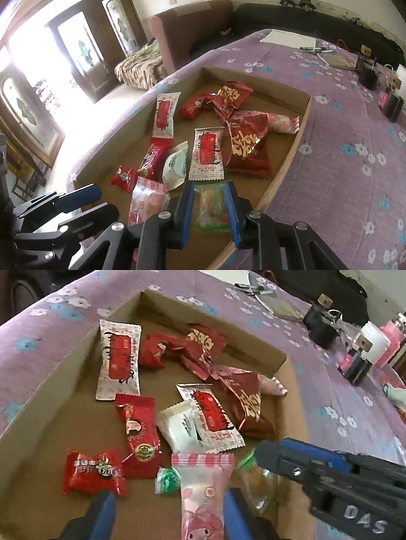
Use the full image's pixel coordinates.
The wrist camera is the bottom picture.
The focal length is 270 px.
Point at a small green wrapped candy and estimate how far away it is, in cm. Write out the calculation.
Pixel: (166, 481)
Opposite edges: (166, 468), (168, 494)
Size in the image = √((168 − 166)² + (494 − 468)²) = 26 px
Actual size ≈ 1.8 cm
Depth = focal length × actual size ÷ size in the image = 270 × 1.8 ÷ 26 = 18.7 cm
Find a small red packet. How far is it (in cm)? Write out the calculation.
Pixel: (95, 472)
Opposite edges: (63, 471), (123, 472)
Size in the image = √((123 − 63)² + (472 − 471)²) = 60 px
Actual size ≈ 3.7 cm
Depth = focal length × actual size ÷ size in the image = 270 × 3.7 ÷ 60 = 16.6 cm
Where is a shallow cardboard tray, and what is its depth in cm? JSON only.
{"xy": [38, 418], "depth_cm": 16.6}
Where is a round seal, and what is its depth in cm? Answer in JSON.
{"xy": [144, 452], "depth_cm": 17.7}
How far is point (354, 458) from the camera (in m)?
0.160
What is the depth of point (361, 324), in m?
1.337
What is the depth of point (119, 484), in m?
0.164
